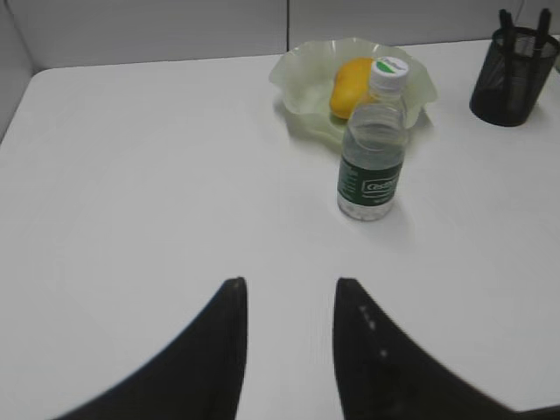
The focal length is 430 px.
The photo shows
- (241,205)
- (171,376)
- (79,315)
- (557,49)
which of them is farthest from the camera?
(557,49)

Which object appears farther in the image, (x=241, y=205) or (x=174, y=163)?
(x=174, y=163)

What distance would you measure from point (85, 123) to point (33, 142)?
6.6 cm

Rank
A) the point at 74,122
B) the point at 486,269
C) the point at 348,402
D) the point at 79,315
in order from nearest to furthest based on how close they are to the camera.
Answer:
the point at 348,402
the point at 79,315
the point at 486,269
the point at 74,122

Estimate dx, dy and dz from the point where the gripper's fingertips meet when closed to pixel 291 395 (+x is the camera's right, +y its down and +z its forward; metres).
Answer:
(0.006, 0.122, 0.218)

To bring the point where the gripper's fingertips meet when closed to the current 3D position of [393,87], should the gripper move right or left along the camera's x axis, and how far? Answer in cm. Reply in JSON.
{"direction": "right", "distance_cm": 9.1}

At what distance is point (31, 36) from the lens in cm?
63.9

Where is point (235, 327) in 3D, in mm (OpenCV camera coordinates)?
(-10, 30, 96)

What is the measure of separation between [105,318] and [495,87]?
52.6 cm

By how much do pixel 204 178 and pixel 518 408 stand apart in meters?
0.373

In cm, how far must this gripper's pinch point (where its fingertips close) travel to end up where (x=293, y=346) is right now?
26.4

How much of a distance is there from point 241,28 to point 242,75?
0.077 metres

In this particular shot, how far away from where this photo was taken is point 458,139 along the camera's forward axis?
56.0cm

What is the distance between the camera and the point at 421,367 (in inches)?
2.99

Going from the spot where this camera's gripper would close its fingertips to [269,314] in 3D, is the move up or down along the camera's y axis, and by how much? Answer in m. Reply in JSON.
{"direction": "down", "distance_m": 0.072}

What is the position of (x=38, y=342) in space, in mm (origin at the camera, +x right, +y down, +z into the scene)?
(-205, 126, 368)

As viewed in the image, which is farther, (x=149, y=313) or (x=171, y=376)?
(x=149, y=313)

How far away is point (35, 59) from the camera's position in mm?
664

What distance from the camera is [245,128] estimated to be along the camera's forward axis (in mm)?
576

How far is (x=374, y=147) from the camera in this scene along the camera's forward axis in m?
0.394

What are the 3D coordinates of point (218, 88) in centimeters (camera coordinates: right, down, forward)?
(-9.2, -15.7, 64.0)

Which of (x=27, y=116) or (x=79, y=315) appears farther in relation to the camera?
(x=27, y=116)

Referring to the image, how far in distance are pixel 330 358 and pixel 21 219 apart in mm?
352

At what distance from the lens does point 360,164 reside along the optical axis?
409 mm

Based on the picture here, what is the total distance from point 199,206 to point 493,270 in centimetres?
30.8

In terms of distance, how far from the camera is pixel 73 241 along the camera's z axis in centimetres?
44.4

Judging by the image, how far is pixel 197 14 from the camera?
651 millimetres
